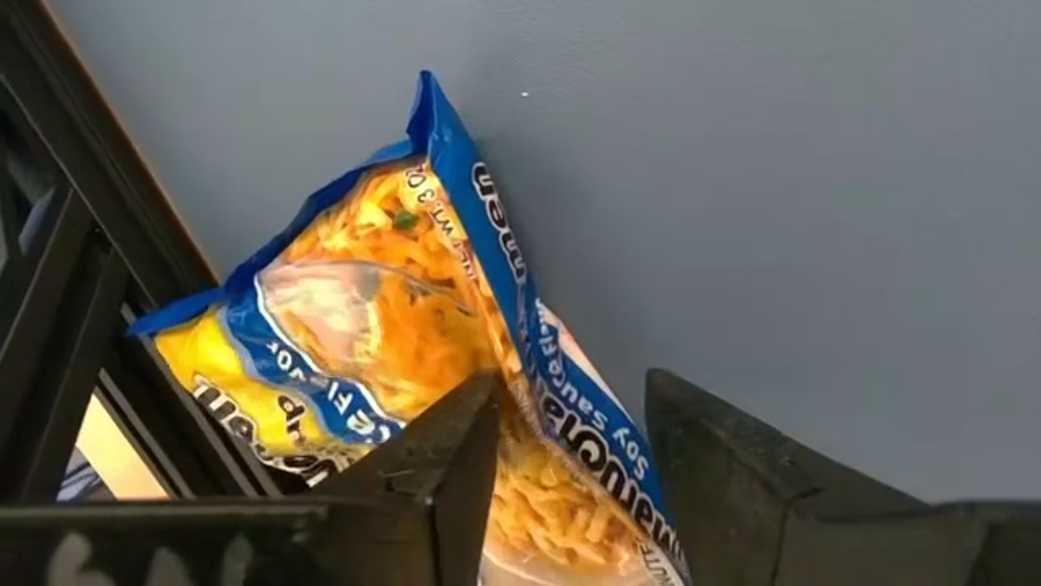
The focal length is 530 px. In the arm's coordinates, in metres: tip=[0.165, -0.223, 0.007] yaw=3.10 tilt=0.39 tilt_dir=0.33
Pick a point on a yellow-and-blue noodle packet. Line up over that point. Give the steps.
Yellow-and-blue noodle packet: at (383, 310)
Where the gripper would land: (574, 390)
Offset right in the picture ≈ -0.036 m
Offset up in the picture ≈ 0.018 m
Picture right, in the arm's axes = (cos(yaw), sin(yaw)) = (cos(3.10), sin(3.10)) = (-0.999, 0.042)
Picture up, in the arm's axes = (-sin(yaw), cos(yaw)) = (-0.042, -0.999)
Move = offset right × picture right + offset up × picture up = -0.036 × (-0.999, 0.042) + 0.018 × (-0.042, -0.999) = (0.035, -0.019) m
Goal = tip + move = (0.165, -0.223) + (0.035, -0.019) = (0.200, -0.242) m
Distance to move = √(0.035² + (-0.019)²) = 0.040 m
Lined up already (within 0.02 m)? 0.040 ≥ 0.02, so no
